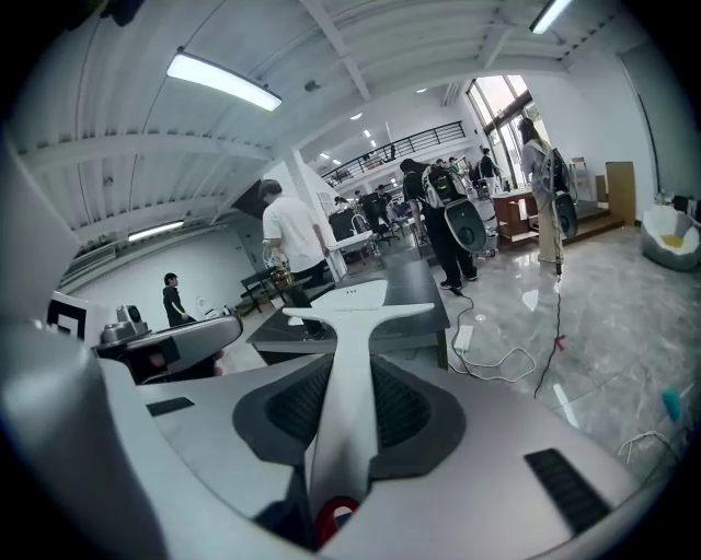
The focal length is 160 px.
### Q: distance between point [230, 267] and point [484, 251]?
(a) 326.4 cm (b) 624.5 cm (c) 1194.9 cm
b

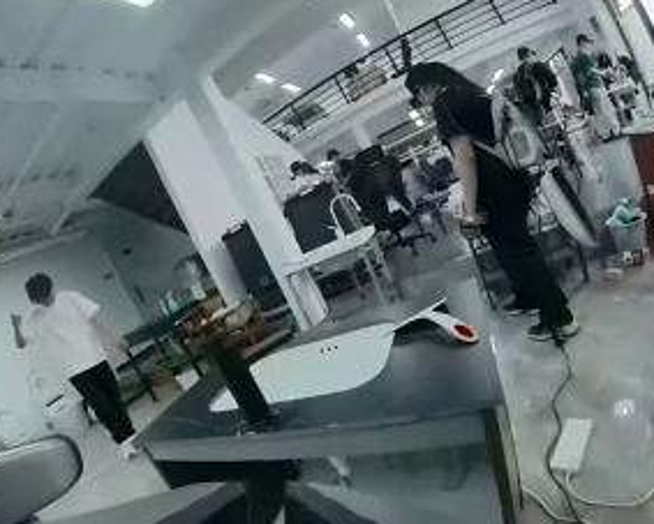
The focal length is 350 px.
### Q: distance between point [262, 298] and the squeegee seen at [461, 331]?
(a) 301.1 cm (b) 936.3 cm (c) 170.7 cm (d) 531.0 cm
a

